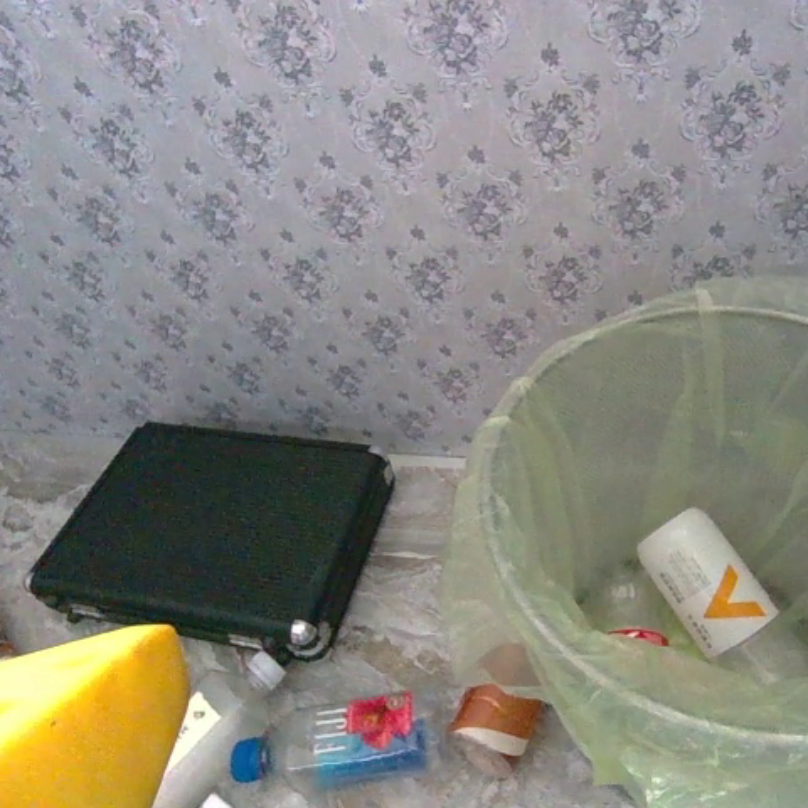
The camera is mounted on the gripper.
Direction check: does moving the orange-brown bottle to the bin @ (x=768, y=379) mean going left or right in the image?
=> right
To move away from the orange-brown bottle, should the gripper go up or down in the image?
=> up
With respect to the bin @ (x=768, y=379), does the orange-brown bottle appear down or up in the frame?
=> down
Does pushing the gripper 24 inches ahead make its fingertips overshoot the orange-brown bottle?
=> yes
